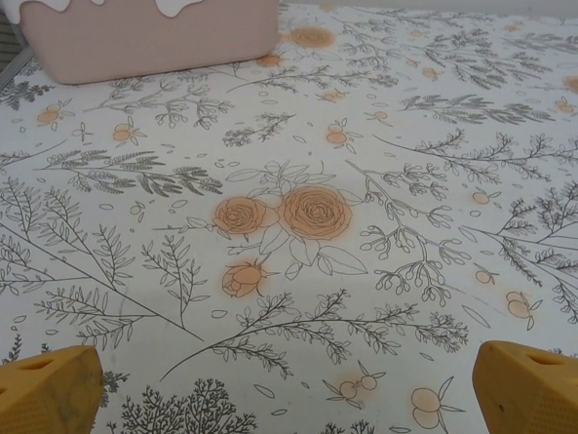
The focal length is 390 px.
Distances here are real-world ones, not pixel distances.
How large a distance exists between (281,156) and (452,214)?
10.6cm

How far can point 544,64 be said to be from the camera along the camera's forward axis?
1.071 ft

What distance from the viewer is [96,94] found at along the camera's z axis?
274 mm

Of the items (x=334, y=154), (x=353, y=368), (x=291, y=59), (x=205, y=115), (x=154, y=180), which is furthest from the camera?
(x=291, y=59)

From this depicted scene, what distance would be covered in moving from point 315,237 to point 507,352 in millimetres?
125

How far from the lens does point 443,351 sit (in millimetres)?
165

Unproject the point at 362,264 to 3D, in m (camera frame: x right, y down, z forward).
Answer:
(0.036, 0.024, 0.192)

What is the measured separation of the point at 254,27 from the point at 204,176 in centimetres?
13.6

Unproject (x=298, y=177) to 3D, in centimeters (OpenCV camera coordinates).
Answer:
(0.6, -2.3, 22.9)

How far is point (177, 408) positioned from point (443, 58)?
32.6 centimetres

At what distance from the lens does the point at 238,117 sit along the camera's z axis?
10.37 inches

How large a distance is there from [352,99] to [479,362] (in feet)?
0.735

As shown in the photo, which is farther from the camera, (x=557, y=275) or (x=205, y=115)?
(x=205, y=115)

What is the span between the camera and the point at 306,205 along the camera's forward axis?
0.215 meters

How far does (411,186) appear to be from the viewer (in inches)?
8.97

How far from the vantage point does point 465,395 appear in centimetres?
15.4

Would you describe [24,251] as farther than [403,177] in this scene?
No

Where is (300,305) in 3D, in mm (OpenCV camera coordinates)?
(5, 41, 176)

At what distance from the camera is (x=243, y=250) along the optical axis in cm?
19.4

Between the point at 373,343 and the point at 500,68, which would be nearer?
the point at 373,343

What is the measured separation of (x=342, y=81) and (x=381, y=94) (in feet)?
0.105

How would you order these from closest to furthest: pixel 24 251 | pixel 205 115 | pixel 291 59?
pixel 24 251 → pixel 205 115 → pixel 291 59

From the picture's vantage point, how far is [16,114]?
0.256 metres
